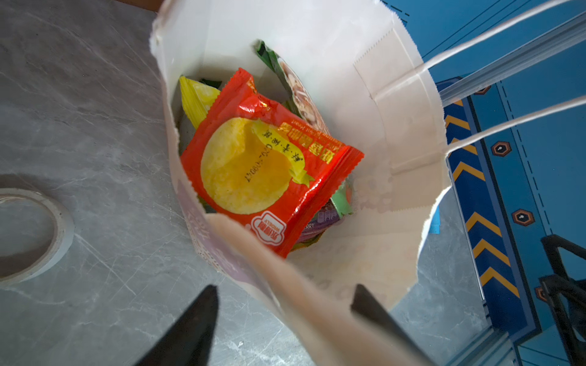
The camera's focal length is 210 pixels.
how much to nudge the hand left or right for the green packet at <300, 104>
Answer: 1.1 centimeters right
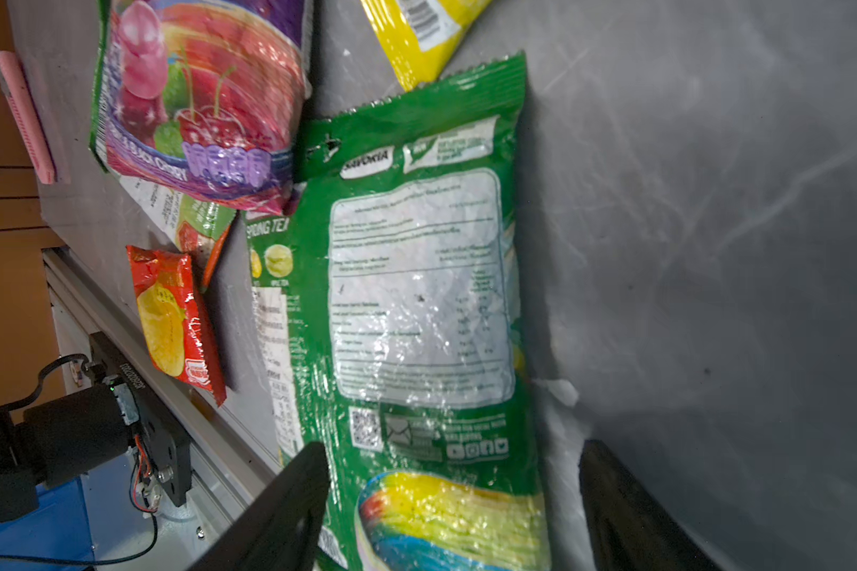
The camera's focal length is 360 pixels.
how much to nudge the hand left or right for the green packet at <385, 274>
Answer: 1.9 centimeters left
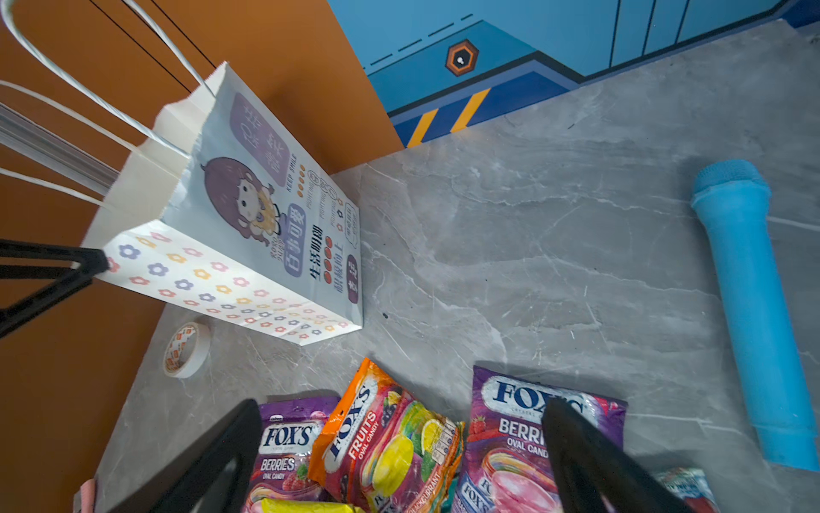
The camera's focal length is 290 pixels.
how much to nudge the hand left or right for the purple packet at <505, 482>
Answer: 9.1 centimeters right
